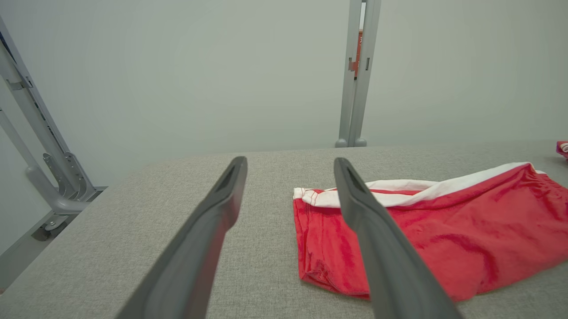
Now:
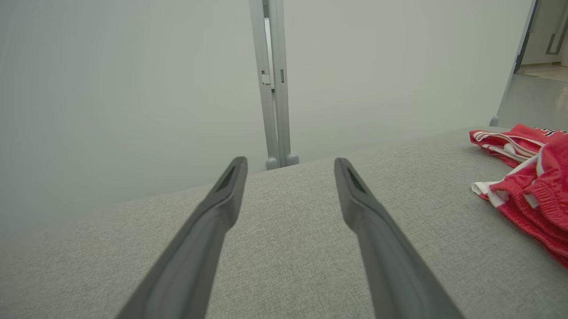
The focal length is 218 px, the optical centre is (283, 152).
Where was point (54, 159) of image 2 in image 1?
[172, 115]
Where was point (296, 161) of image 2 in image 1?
[364, 145]
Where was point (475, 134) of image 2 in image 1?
[562, 144]
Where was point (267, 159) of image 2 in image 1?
[337, 140]
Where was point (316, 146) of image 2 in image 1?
[385, 135]
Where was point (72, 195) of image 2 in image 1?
[179, 145]
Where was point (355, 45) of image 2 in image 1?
[447, 39]
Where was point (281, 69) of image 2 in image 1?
[368, 57]
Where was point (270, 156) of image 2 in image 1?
[340, 137]
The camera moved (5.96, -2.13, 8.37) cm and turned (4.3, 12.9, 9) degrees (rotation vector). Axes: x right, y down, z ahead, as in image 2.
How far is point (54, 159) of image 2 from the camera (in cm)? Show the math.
Same point in image 1: (172, 115)
Lens distortion: too large to triangulate
Estimated depth ≈ 51.8 cm
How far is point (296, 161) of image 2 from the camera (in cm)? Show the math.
Same point in image 1: (364, 145)
Lens distortion: small
Without the rotation = (364, 145) rotated by (-4.3, -12.9, -9) degrees = (311, 153)
Disparity in x = 311 - 296 = 15 px
Pixels from centre = 311 - 283 = 28 px
Depth = (focal length × move right - pixels from centre × move ahead) / disparity = (218 × 5.96 - 28 × 8.37) / 15 = (1299.28 - 234.36) / 15 = 1064.92 / 15 = 71.0 cm
